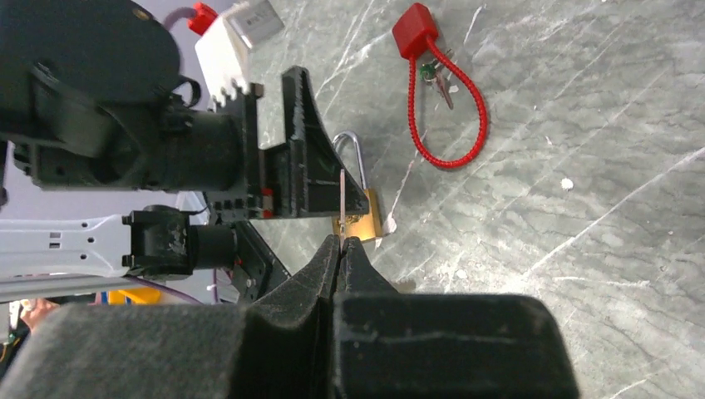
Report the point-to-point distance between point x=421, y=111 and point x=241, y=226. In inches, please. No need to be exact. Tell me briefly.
Best guess: 13 inches.
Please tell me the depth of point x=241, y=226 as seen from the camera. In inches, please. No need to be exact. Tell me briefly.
Approximately 20 inches.
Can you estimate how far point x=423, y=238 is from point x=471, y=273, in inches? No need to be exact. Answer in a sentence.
It comes to 2 inches.
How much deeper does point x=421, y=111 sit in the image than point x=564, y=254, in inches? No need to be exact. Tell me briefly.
Around 3 inches deeper.
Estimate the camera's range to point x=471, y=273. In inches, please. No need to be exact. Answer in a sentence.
The depth is 10 inches.
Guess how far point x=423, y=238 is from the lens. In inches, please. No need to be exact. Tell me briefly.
12 inches from the camera.
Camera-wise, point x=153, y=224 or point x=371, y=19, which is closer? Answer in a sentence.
It looks like point x=371, y=19 is nearer.
